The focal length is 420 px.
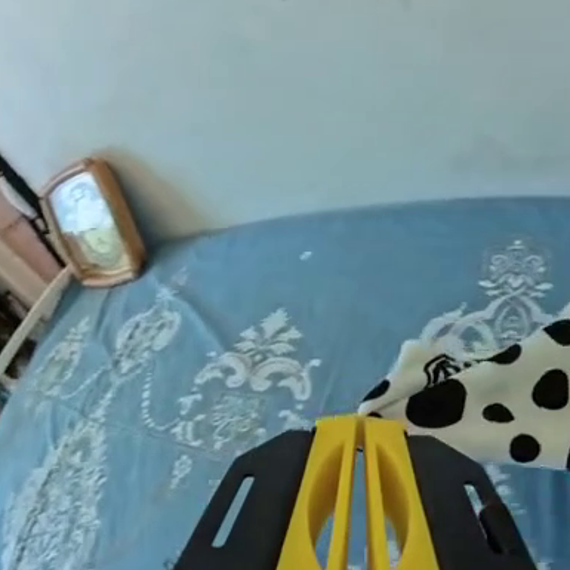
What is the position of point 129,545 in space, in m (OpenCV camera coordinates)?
(-0.217, 0.316, 0.447)

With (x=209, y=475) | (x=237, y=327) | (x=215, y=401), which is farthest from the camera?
(x=237, y=327)

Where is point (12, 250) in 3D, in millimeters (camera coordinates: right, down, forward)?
(-1285, -250, 1821)

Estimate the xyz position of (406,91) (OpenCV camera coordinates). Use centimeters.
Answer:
(15.7, -28.3, 56.4)

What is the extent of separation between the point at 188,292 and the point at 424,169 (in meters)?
0.478

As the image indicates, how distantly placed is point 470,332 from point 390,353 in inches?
3.76

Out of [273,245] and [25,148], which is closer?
[273,245]

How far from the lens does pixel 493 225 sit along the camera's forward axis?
54.8cm

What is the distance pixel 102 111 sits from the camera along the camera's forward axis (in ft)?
2.777

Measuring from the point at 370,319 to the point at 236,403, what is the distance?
0.208m

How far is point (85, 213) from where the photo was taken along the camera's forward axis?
3.440 ft

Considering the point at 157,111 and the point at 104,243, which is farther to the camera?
the point at 104,243

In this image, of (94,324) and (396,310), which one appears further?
(94,324)

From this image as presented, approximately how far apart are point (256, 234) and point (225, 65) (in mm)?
322

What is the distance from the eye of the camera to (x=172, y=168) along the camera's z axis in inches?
34.93

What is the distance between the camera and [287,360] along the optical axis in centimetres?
54.3

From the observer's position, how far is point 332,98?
2.053ft

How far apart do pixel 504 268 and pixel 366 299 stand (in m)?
0.183

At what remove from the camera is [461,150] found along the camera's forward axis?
1.909ft

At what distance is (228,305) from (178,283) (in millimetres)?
207

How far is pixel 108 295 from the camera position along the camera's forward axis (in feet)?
3.429

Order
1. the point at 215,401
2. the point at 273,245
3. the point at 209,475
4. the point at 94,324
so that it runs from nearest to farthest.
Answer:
the point at 209,475 → the point at 215,401 → the point at 273,245 → the point at 94,324

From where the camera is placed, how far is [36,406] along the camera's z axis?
87.6 centimetres
